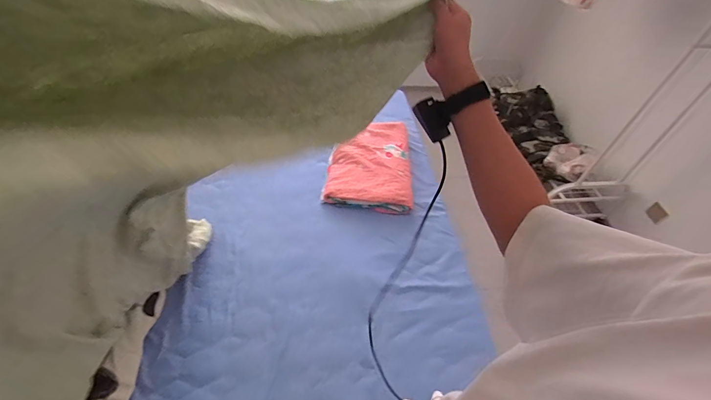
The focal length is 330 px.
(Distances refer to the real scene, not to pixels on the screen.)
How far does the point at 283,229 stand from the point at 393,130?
0.706 m

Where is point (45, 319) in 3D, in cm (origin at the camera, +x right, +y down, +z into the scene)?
(-67.6, 25.9, 72.7)

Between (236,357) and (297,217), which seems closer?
(236,357)

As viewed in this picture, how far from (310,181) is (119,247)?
2.398ft

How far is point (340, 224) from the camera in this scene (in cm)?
133.6

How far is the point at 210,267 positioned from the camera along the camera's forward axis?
120.3cm

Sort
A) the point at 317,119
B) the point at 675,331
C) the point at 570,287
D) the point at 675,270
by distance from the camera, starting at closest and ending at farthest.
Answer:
the point at 675,331 < the point at 675,270 < the point at 570,287 < the point at 317,119

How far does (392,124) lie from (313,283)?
0.860 m

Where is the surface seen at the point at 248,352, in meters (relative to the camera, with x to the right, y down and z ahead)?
(-0.323, 0.460, 1.009)

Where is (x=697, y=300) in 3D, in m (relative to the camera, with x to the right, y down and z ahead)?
(0.225, 0.066, 0.220)

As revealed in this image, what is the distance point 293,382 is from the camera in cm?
97.2

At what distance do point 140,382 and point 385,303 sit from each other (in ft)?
2.487

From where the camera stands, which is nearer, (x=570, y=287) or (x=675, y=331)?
(x=675, y=331)

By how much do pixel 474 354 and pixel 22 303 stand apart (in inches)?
44.99

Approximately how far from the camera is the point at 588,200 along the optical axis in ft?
5.616

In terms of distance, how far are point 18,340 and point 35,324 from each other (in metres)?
0.035

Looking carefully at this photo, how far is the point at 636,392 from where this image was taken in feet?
0.659

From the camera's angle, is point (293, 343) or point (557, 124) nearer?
point (293, 343)

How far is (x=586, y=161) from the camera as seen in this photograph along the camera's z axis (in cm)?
169.8

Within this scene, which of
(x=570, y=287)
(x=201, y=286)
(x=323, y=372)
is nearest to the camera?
(x=570, y=287)

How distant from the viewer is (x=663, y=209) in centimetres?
158.7

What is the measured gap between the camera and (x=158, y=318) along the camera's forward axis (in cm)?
107.6

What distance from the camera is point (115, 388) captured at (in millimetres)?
914
